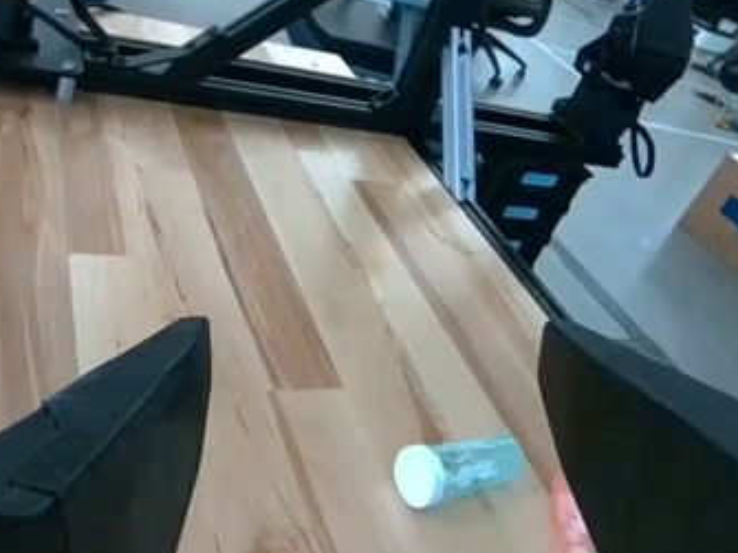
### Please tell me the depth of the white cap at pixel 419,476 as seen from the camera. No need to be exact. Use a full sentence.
In camera coordinates, the white cap at pixel 419,476 has a depth of 32 centimeters.

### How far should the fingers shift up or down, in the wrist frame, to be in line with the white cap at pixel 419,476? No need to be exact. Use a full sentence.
From the hand camera's perspective, the white cap at pixel 419,476 is offset from the gripper centerline by 16 centimeters down.

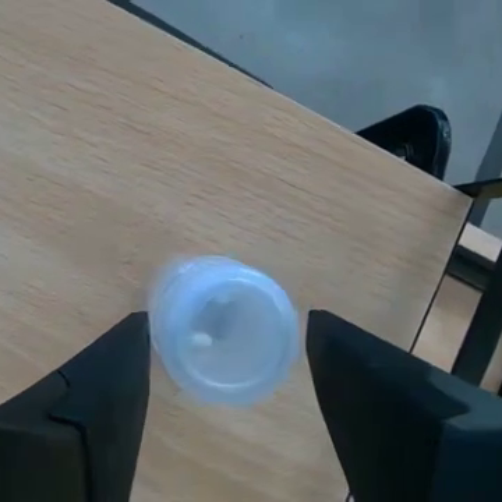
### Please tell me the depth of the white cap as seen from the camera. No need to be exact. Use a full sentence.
In camera coordinates, the white cap has a depth of 12 centimeters.

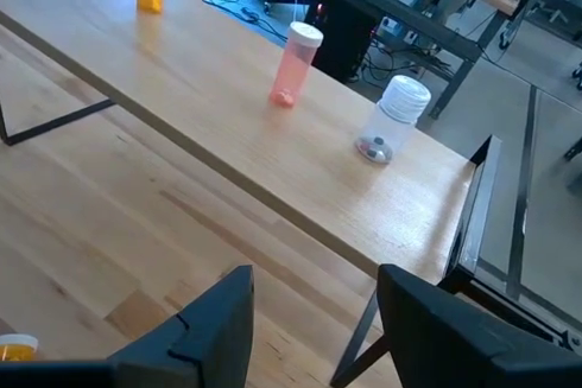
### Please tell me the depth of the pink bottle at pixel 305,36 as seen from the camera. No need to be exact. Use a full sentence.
In camera coordinates, the pink bottle at pixel 305,36 has a depth of 28 centimeters.

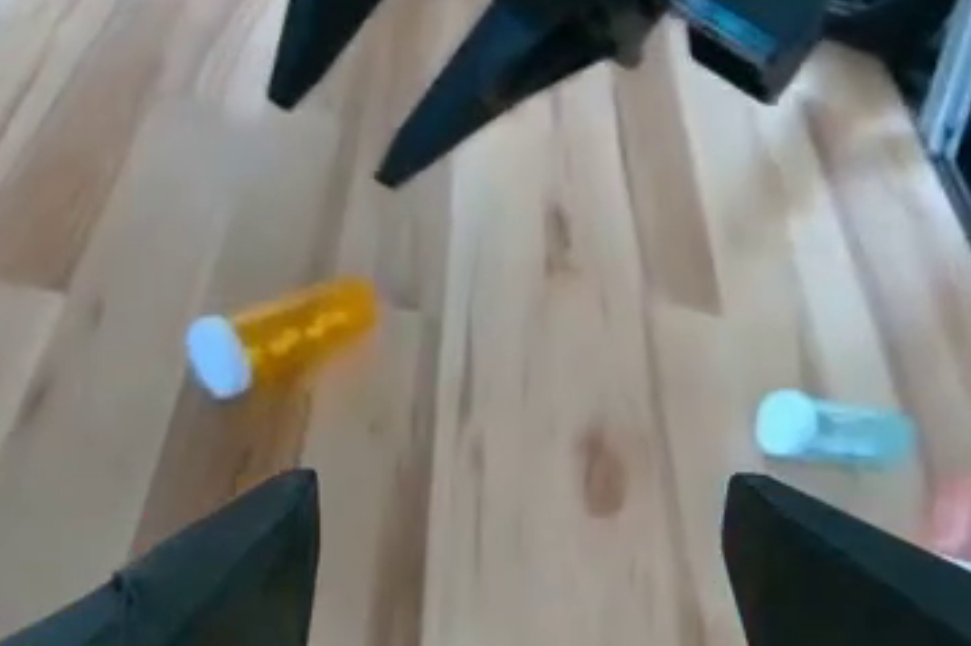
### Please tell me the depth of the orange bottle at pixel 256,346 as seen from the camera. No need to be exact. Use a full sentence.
In camera coordinates, the orange bottle at pixel 256,346 has a depth of 29 centimeters.

